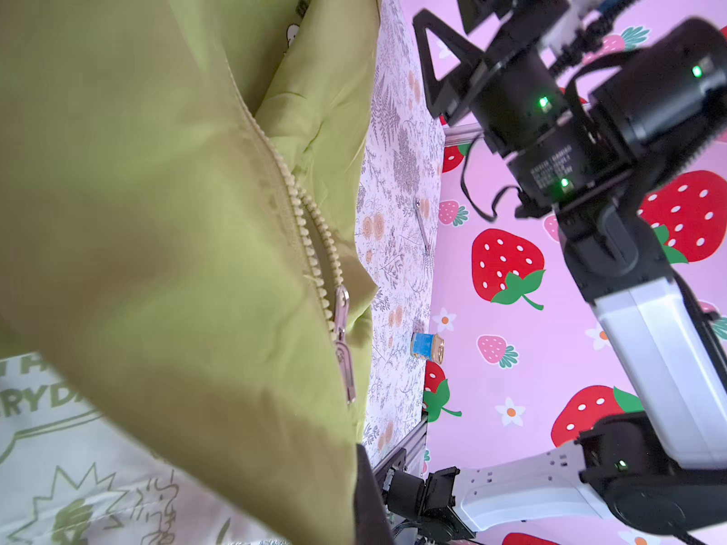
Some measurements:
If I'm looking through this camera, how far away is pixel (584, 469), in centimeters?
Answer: about 34.2 cm
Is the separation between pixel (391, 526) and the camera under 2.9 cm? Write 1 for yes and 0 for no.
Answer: 0
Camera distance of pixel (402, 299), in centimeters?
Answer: about 59.2 cm
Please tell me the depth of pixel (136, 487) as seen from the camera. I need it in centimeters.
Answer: about 13.2 cm
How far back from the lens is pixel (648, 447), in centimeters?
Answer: about 32.1 cm
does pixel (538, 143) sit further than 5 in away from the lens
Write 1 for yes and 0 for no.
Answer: 1
